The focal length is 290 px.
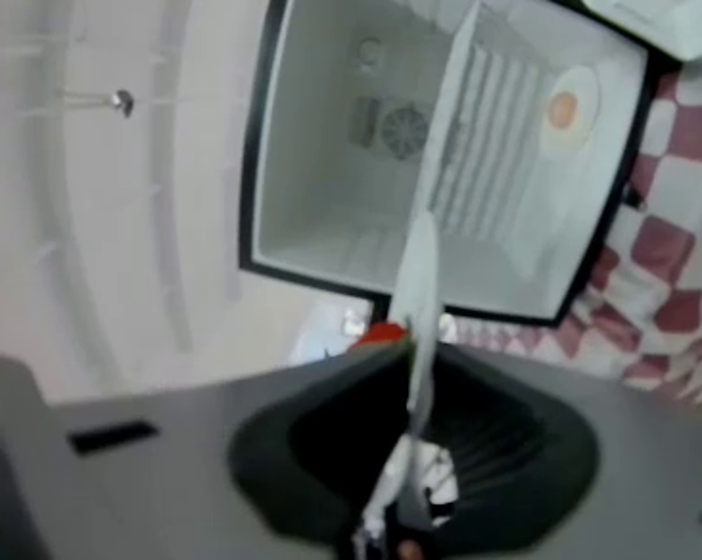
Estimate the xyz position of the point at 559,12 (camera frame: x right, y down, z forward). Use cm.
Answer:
(20.5, -26.7, 16.2)

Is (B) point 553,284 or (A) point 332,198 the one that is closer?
(B) point 553,284

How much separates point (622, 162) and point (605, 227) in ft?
0.292

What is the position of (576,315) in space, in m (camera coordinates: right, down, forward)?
(0.317, 0.069, 0.347)

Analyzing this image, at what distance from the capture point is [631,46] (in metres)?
0.156

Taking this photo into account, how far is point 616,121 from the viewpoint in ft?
0.707

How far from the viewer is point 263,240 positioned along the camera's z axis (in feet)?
1.235

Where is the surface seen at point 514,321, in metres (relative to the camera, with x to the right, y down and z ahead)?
(0.222, 0.066, 0.366)

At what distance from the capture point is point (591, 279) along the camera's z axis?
318 millimetres

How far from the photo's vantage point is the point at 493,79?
364 mm

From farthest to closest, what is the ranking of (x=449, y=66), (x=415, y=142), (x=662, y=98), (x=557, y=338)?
1. (x=415, y=142)
2. (x=557, y=338)
3. (x=449, y=66)
4. (x=662, y=98)

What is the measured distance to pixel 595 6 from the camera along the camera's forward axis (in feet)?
0.336

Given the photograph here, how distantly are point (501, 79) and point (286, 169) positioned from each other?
15.12 inches

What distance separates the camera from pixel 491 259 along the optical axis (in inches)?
17.65

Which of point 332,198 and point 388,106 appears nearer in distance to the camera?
point 388,106

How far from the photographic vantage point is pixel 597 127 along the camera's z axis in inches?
9.69

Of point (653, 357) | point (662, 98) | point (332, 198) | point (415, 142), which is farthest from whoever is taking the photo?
point (332, 198)

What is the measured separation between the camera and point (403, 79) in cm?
39.8

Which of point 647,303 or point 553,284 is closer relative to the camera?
point 647,303

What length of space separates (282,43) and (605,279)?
486 mm

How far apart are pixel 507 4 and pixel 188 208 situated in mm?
3775

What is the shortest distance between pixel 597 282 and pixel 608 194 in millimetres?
123

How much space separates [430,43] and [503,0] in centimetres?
20.2
